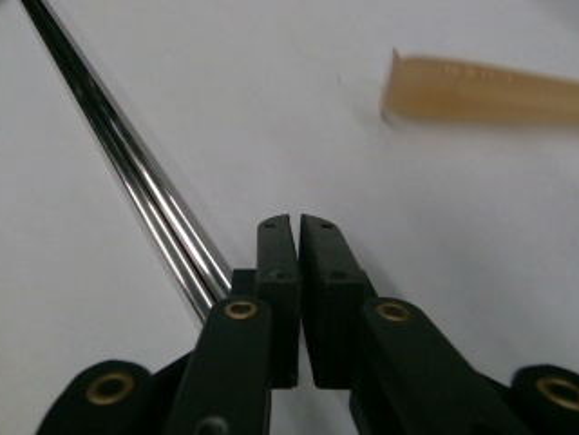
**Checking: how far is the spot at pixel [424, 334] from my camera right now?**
~6.5 centimetres

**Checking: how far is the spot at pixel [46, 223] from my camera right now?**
~13.2 centimetres

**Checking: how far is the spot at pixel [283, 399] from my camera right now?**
~9.4 centimetres

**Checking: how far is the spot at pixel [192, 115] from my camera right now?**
~14.6 centimetres

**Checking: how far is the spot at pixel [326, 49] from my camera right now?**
~15.3 centimetres

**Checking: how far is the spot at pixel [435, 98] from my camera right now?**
~13.1 centimetres

